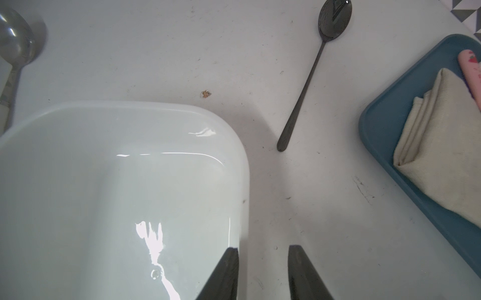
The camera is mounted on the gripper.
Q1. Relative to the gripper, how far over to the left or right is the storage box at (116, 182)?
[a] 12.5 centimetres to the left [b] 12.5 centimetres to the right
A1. [a]

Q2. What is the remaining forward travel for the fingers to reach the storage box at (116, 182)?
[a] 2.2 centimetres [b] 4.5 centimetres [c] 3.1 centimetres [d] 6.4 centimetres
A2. [d]

